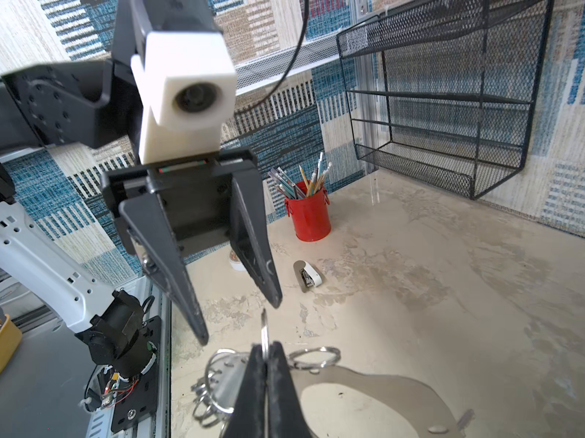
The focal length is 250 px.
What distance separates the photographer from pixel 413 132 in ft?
2.25

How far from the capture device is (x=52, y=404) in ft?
1.37

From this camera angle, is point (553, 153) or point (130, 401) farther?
point (553, 153)

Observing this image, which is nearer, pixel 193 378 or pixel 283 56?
pixel 193 378

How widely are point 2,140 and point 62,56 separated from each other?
376 mm

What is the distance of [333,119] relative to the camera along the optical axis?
30.48 inches

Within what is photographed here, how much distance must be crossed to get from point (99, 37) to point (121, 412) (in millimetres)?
669

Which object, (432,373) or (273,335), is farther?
(273,335)

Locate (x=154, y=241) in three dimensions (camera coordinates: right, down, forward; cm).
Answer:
(-8.3, 1.3, 14.0)

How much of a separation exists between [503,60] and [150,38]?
0.60 metres

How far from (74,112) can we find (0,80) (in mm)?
89

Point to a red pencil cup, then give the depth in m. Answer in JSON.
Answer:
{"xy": [310, 220], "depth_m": 0.592}

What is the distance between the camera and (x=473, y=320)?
39.0 centimetres

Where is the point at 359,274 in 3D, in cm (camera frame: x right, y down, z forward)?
(12.9, 10.1, 50.3)

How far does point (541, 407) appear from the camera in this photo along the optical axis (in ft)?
0.99

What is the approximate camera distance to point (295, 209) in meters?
0.59

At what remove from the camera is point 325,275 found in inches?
20.56

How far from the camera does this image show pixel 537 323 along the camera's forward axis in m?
0.37
